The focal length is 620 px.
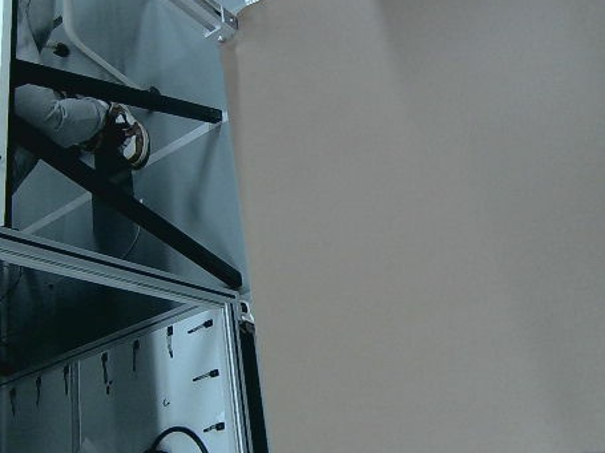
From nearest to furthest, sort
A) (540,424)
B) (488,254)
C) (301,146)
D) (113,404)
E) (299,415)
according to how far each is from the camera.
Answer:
(540,424)
(488,254)
(299,415)
(301,146)
(113,404)

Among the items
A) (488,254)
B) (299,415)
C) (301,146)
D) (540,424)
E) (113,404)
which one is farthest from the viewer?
(113,404)

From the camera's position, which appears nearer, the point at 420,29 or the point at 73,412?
the point at 420,29

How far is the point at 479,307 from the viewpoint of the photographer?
1.638 ft

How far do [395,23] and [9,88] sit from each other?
801 millimetres

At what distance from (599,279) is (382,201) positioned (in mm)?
205

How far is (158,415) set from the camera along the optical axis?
1394mm

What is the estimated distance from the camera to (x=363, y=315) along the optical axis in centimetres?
55.8

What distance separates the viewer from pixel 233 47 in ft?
2.483

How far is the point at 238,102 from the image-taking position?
0.726 meters

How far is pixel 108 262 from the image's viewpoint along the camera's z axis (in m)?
1.164

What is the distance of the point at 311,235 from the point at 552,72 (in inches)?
10.44

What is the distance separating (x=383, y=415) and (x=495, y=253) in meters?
0.166

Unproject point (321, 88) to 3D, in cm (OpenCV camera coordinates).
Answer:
(2.0, -14.6, 65.8)

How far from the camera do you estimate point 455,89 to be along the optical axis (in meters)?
0.565

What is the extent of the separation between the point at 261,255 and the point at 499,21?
32.1cm

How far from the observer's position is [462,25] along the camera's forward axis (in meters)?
0.578

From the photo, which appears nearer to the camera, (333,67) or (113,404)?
(333,67)

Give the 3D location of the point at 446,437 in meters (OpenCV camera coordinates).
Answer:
(0.114, 0.168, 0.480)

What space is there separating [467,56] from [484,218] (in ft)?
0.518

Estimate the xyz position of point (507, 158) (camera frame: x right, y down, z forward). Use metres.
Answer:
(0.175, -0.058, 0.521)

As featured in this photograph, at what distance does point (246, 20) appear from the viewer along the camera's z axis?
0.756 metres
